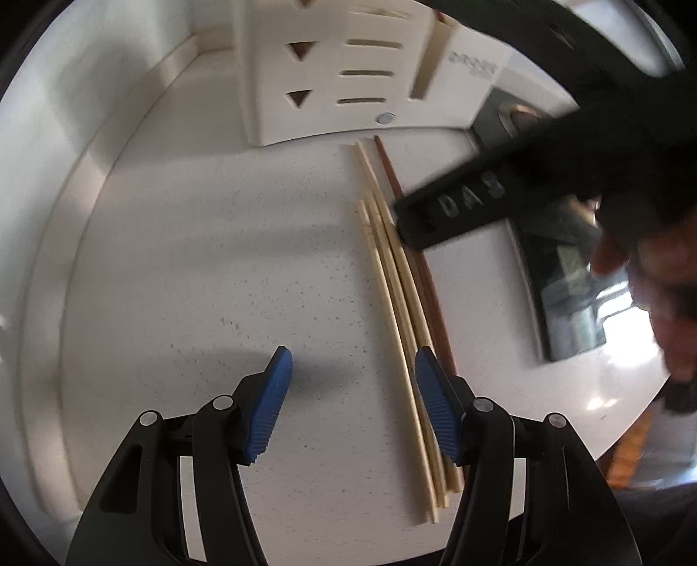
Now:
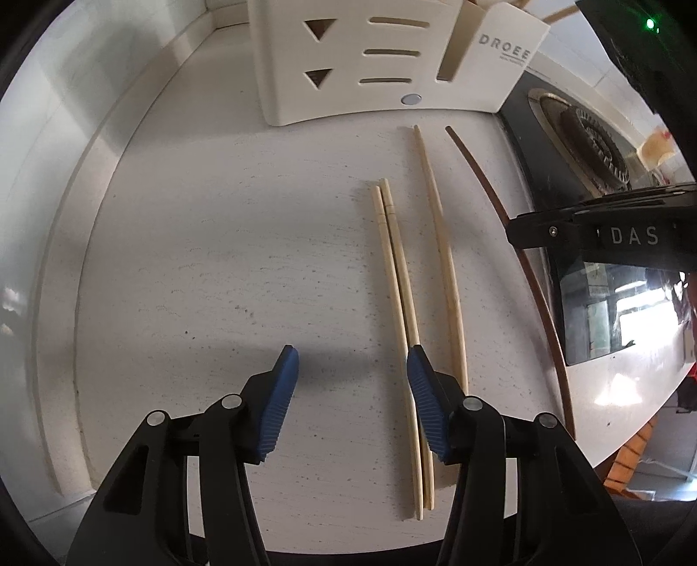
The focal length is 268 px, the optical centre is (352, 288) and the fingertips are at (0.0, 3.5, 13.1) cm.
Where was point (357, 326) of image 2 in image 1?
[342, 334]
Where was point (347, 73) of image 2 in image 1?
[326, 93]
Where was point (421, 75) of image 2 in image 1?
[395, 94]
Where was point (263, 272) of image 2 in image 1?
[247, 285]
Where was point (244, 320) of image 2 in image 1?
[230, 332]
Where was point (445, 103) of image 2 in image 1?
[418, 121]
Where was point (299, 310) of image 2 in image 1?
[284, 321]
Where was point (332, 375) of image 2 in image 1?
[319, 383]
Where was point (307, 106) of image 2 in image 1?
[288, 126]
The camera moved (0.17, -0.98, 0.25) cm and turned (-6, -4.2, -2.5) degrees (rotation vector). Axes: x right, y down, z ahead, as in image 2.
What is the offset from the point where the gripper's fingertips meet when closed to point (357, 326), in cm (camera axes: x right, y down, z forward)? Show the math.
Same point in image 1: (342, 334)
Lens distortion: small
Without the rotation = (342, 334) rotated by (6, 4.2, 2.5) degrees = (360, 305)
Parallax in y = 305 − 326 = -21 px
Pixels from centre = 305 − 288 = 17 px
Depth = (focal length × move down − pixels from centre × move ahead) ÷ parallax = (268 × (-0.98) − 17 × 0.25) ÷ (-21) = (-262.64 − 4.25) ÷ (-21) = -266.89 ÷ (-21) = 12.7 cm
Right of the camera = (x − centre x) × depth ÷ focal length = (357 − 352) × 12.7 ÷ 268 = 0.2 cm
Down from the camera = (y − centre y) × depth ÷ focal length = (326 − 288) × 12.7 ÷ 268 = 1.8 cm
Offset = (right, down, depth) − fingertips = (0.2, 1.8, 12.7) − (0.0, 3.5, 13.1) = (0.2, -1.7, -0.4) cm
Would the fingertips close on that exact spot? maybe
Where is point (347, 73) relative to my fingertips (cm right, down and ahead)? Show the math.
Same point in image 1: (326, 93)
Lens distortion: too large to triangulate
Depth by eye ≈ 12.6 cm
Right of the camera ≈ -0.3 cm
Down from the camera ≈ -13.3 cm
Offset = (right, down, depth) − fingertips = (-0.3, -13.3, 12.6) − (0.0, 3.5, 13.1) = (-0.3, -16.8, -0.5) cm
Would the fingertips close on that exact spot? no
